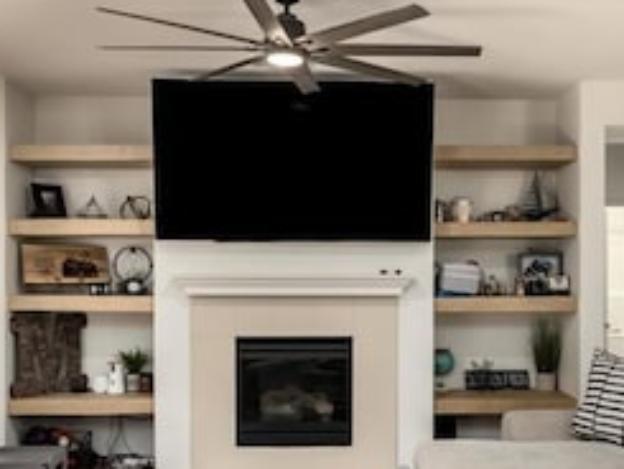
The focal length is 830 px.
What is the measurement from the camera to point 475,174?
6.09 metres

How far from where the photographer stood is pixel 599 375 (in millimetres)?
4271

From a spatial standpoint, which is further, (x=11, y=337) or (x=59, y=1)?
(x=11, y=337)

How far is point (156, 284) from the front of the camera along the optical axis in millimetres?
5509

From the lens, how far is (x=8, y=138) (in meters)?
5.61

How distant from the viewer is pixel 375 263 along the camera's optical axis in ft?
18.1

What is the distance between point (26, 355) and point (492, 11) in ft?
12.0

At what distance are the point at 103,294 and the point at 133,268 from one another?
30 centimetres

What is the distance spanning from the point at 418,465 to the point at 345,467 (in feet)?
4.92

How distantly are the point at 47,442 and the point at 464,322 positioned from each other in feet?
9.90

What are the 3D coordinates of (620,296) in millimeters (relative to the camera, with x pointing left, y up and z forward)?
(-2983, -612, 7857)

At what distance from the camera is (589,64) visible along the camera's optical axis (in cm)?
515

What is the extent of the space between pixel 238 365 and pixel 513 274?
6.95 feet

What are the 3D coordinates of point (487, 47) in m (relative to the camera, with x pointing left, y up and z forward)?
(-1.00, 1.04, 4.76)

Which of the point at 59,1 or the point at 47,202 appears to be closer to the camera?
the point at 59,1

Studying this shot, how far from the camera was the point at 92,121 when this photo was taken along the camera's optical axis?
20.0 ft

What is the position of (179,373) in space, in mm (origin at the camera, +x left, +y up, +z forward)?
(874, -932, 5490)

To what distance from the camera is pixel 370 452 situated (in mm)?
5457

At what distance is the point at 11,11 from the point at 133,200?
184 cm

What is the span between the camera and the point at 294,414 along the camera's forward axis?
5.53 metres
